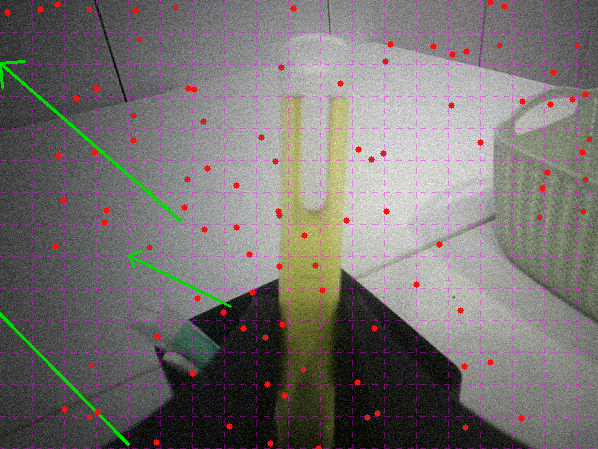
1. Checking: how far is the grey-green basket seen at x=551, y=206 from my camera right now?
Close to 26.3 cm.
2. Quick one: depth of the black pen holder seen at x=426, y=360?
14.5 cm or so.
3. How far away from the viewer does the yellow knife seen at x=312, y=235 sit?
Close to 10.2 cm.
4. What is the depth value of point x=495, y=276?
I'd estimate 31.9 cm.
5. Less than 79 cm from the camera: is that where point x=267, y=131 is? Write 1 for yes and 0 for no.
1
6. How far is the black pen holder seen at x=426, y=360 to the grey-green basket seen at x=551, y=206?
It comes to 16.4 cm.
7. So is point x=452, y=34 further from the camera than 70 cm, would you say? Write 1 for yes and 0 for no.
1
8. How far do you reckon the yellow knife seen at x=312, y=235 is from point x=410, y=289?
Looks like 23.3 cm.
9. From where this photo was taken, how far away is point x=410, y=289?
I'd say 31.7 cm.
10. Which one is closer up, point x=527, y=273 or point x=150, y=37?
Looks like point x=527, y=273.
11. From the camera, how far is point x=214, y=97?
Point x=214, y=97 sits about 72.5 cm away.
